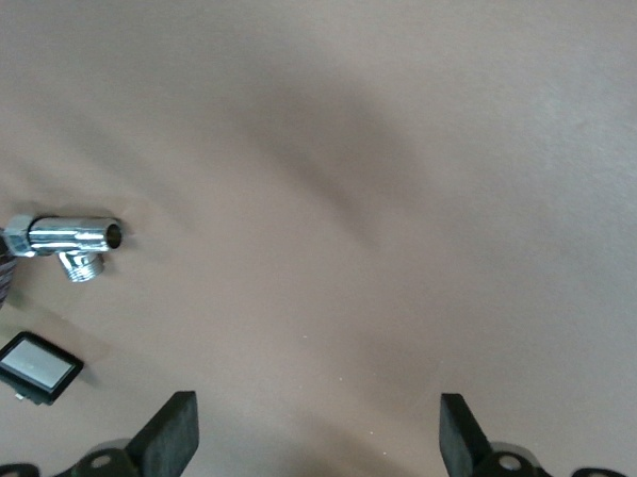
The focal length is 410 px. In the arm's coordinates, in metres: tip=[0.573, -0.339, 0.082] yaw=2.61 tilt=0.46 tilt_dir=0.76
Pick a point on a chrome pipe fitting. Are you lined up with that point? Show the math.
Chrome pipe fitting: at (69, 237)
Where the gripper would land: (346, 289)
Gap right in the picture ~ -0.151 m
Gap up in the picture ~ 0.035 m
Picture right, in the arm's axes = (cos(yaw), sin(yaw)) = (cos(2.61), sin(2.61)) = (-0.862, 0.507)
Picture up, in the arm's axes = (-sin(yaw), cos(yaw)) = (-0.507, -0.862)
Move = gap right * picture right + gap up * picture up = -0.151 * (-0.862, 0.507) + 0.035 * (-0.507, -0.862) = (0.112, -0.107) m
Goal = tip + move = (0.573, -0.339) + (0.112, -0.107) = (0.685, -0.446) m
Length of the move = sqrt(0.112**2 + (-0.107)**2) = 0.155 m
Lined up (within 0.02 m)? 0.155 >= 0.02, so no
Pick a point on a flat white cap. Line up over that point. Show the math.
Flat white cap: at (39, 367)
Where the gripper would land: (346, 289)
Gap right in the picture ~ -0.223 m
Gap up in the picture ~ -0.077 m
Picture right, in the arm's axes = (cos(yaw), sin(yaw)) = (cos(2.61), sin(2.61)) = (-0.862, 0.507)
Picture up, in the arm's axes = (-sin(yaw), cos(yaw)) = (-0.507, -0.862)
Move = gap right * picture right + gap up * picture up = -0.223 * (-0.862, 0.507) + (-0.077) * (-0.507, -0.862) = (0.231, -0.047) m
Goal = tip + move = (0.573, -0.339) + (0.231, -0.047) = (0.804, -0.386) m
Length of the move = sqrt(0.231**2 + (-0.047)**2) = 0.236 m
Lined up before moving (within 0.02 m)? 0.236 >= 0.02, so no
